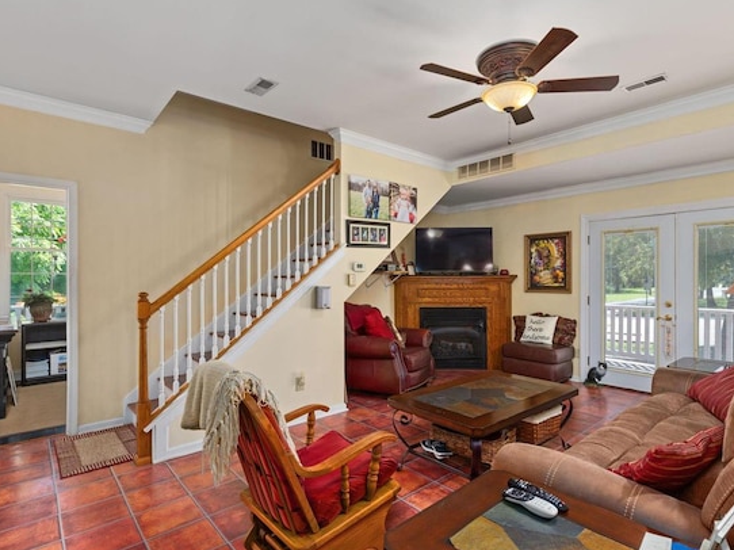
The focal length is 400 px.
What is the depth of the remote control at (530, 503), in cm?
135.8
